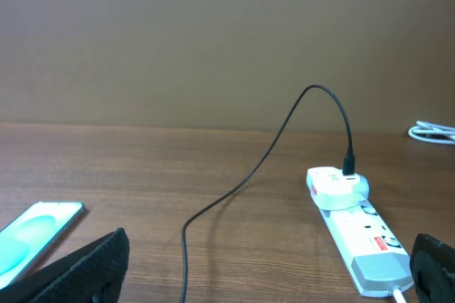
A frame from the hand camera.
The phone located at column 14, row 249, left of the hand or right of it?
left

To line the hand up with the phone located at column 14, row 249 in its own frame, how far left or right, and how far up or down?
left: 27.7 centimeters, down: 16.7 centimeters

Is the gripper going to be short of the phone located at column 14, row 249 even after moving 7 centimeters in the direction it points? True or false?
true

